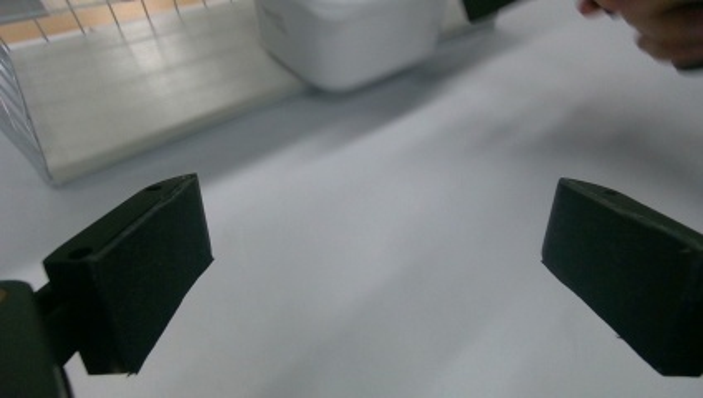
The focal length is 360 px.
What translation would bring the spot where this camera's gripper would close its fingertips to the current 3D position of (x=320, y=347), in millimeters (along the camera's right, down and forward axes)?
(-23, 62, 42)

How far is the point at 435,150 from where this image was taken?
24.2 cm

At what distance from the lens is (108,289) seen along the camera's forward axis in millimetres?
61

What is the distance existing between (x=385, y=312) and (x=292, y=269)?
0.049m

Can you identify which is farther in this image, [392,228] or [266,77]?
[266,77]

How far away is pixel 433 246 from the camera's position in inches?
7.53

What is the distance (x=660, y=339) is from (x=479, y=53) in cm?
30.9

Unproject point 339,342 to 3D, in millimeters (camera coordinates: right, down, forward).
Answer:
(-5, 62, 156)

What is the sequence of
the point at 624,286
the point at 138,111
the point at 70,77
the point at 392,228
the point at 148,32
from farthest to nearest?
1. the point at 148,32
2. the point at 70,77
3. the point at 138,111
4. the point at 392,228
5. the point at 624,286

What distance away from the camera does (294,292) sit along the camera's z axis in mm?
169

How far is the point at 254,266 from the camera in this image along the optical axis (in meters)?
0.177

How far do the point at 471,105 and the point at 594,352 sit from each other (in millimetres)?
185

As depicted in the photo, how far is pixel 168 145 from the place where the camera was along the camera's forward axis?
0.224 metres

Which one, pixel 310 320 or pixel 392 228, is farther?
pixel 392 228

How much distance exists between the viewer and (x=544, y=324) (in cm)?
16.6

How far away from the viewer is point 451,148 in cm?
24.4

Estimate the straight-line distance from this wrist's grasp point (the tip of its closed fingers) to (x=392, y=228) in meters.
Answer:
0.088

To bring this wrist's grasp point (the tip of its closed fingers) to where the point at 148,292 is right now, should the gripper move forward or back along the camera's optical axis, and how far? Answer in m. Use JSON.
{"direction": "back", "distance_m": 0.042}

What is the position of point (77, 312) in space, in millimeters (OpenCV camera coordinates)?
(-46, 19, 60)

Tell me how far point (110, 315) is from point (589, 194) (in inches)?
3.92

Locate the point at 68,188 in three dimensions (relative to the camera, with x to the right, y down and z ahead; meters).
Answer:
(-0.160, -0.006, 0.201)

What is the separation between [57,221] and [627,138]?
1.214 ft

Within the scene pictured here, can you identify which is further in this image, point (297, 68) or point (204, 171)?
point (297, 68)

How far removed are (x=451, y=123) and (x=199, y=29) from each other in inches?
8.96

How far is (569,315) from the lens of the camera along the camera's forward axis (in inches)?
6.67

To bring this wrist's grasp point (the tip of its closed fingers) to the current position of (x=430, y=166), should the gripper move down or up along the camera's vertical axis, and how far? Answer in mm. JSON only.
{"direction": "up", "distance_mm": 23}

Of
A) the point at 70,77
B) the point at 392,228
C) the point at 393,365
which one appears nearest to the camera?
the point at 393,365
